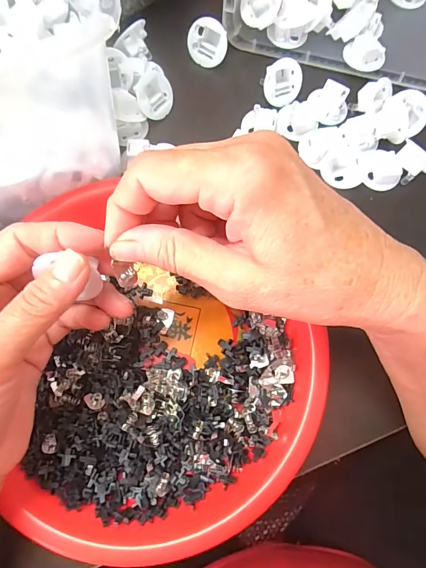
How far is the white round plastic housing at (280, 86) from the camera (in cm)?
28.9
